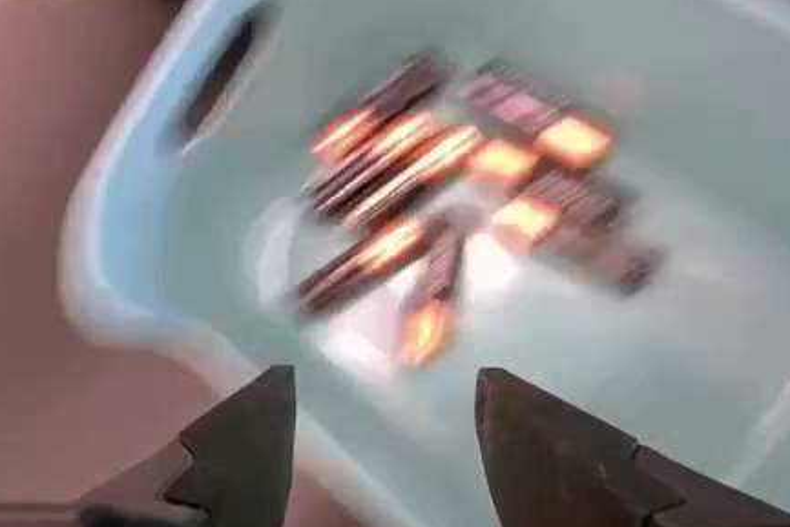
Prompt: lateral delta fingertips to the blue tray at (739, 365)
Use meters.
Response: 0.12 m right

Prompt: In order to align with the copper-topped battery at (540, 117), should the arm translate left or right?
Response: right

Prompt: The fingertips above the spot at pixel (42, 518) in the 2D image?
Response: yes

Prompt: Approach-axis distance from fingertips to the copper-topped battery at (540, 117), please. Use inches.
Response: approximately 4 in

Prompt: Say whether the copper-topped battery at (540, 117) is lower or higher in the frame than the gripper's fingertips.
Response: higher

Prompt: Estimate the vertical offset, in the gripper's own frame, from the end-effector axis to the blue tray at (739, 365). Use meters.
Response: 0.03 m down

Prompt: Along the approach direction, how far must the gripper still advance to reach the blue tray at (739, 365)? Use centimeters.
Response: approximately 7 cm

